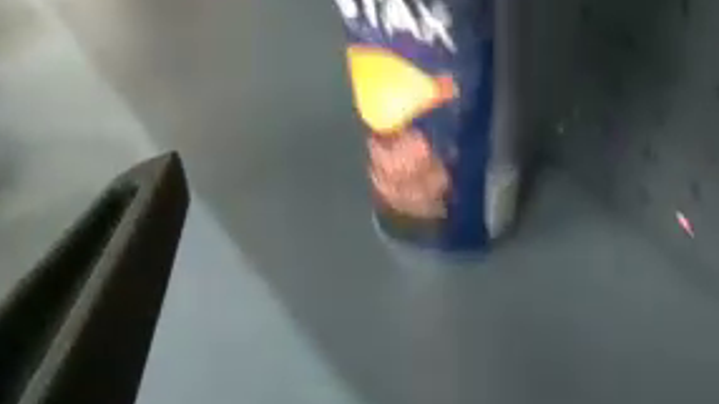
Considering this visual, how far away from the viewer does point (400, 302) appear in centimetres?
36.8

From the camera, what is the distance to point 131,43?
53.4 centimetres

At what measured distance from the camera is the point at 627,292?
0.357 meters

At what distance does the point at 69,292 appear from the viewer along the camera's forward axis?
0.323 feet

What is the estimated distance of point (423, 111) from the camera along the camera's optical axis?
12.11 inches

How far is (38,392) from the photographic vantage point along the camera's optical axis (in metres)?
0.083

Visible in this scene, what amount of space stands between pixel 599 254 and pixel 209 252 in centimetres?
18.3

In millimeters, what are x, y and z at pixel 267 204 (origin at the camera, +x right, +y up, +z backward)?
(-45, -1, -421)

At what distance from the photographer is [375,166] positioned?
350 mm

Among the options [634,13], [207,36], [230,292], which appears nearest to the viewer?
[634,13]

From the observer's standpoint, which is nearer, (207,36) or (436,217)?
(436,217)

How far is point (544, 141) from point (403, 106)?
0.130 meters

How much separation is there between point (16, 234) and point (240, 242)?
0.113 metres

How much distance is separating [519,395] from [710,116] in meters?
0.135

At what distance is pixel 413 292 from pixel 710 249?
0.430 feet

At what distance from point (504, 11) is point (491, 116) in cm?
4.4

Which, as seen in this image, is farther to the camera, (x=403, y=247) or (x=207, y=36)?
(x=207, y=36)

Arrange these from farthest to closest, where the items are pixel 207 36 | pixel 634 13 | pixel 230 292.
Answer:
pixel 207 36 > pixel 230 292 > pixel 634 13

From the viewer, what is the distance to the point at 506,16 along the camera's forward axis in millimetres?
283

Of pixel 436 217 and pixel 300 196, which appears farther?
pixel 300 196

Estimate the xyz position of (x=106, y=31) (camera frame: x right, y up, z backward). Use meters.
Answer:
(-0.158, 0.108, -0.547)

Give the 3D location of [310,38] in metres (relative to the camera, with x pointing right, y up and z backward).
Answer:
(-0.029, 0.101, -0.519)

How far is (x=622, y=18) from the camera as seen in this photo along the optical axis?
1.081 ft
